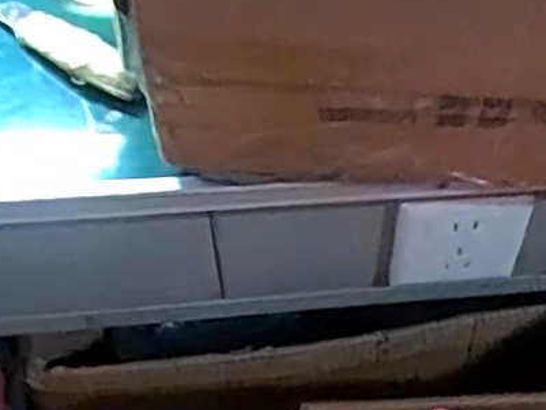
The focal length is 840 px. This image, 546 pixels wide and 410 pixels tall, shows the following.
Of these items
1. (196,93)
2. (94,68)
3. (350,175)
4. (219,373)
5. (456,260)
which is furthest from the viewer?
(219,373)

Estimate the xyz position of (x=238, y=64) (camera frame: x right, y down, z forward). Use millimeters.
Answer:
(-15, -62, 372)

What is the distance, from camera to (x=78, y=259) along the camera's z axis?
1.688ft

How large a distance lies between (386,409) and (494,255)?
0.119 metres

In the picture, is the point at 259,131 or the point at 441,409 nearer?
the point at 259,131

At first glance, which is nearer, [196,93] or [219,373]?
[196,93]

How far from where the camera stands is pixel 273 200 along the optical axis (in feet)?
1.452

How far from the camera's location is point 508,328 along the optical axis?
0.643 meters

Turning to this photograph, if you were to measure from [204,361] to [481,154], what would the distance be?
0.295m

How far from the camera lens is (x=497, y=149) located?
0.406 meters

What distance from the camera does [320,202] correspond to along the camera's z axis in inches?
17.53

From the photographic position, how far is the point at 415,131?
0.399m

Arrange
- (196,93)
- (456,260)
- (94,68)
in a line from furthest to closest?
(456,260)
(94,68)
(196,93)

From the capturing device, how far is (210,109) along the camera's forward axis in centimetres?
39.4

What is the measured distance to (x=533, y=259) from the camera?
21.14 inches

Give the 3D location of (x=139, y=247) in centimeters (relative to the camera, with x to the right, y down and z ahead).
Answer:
(-7.7, 2.4, 50.7)

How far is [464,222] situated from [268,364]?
0.210 m

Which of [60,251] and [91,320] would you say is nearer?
[60,251]

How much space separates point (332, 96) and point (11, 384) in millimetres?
573

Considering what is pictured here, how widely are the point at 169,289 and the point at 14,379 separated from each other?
359mm

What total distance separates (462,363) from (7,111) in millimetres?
391

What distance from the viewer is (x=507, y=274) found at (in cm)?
54.3

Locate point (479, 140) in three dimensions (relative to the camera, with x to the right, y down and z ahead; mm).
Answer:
(101, -31, 401)
